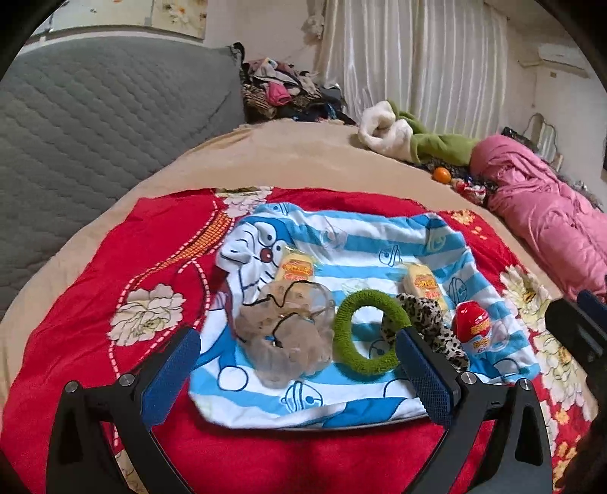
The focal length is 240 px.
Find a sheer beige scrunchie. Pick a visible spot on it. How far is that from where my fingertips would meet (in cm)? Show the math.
Where the fingertips would meet: at (299, 321), depth ≈ 13.1 cm
Sheer beige scrunchie: at (288, 334), depth ≈ 18.3 cm
Ahead = object depth - fingertip depth = 18.3 - 13.1 = 5.2 cm
Right of the fingertips ≈ -0.9 cm
Down from the fingertips ≈ 2.5 cm
Distance = √(ahead² + right² + down²) = √(5.2² + (-0.9)² + 2.5²) = 5.8 cm
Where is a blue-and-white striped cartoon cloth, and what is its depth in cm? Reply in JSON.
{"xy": [364, 243], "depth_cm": 31.0}
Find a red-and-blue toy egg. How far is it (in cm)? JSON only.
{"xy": [474, 329], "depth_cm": 18.0}
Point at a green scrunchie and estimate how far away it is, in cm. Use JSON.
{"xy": [366, 334], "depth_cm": 23.2}
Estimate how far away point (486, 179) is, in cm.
54.9
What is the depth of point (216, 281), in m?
0.279
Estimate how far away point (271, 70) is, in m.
1.381
